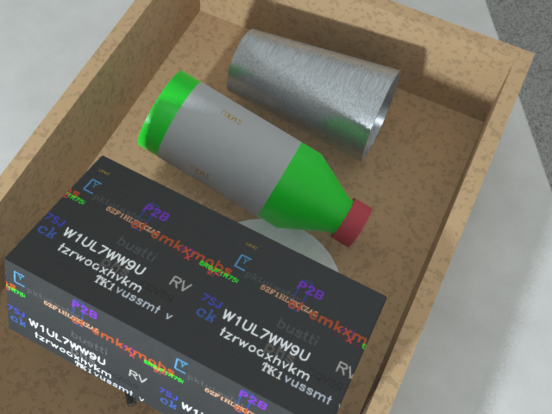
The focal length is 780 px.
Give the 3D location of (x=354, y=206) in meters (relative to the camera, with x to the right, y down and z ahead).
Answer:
(0.050, 0.000, 0.500)

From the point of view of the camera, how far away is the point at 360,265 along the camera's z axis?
1.720 feet

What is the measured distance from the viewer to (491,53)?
1.738 ft

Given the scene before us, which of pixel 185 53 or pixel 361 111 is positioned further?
pixel 185 53

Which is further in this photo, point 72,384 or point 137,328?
point 72,384

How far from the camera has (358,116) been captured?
20.22 inches

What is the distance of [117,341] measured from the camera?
1.244 feet

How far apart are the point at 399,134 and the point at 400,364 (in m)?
0.212

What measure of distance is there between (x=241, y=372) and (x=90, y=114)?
0.234 meters

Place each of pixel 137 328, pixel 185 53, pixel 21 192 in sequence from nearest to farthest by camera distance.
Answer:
pixel 137 328 < pixel 21 192 < pixel 185 53

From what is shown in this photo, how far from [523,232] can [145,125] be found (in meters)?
0.270

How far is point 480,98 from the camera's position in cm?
56.9

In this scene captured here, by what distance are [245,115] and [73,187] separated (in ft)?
0.422

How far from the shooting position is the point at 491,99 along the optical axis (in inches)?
22.25

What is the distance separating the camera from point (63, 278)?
1.227 feet

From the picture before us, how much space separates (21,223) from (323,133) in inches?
8.18

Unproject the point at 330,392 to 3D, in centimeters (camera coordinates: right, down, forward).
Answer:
(2.6, 8.7, 36.6)

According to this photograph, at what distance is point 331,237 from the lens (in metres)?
0.533

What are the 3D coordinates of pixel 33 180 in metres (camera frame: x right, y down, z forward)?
(-0.151, -0.016, 0.478)

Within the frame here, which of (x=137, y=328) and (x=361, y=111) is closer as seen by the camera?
(x=137, y=328)

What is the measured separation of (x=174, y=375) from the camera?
37.7 cm

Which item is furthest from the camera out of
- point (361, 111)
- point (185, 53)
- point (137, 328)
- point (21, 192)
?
point (185, 53)

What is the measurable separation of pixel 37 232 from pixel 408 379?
24.6 centimetres
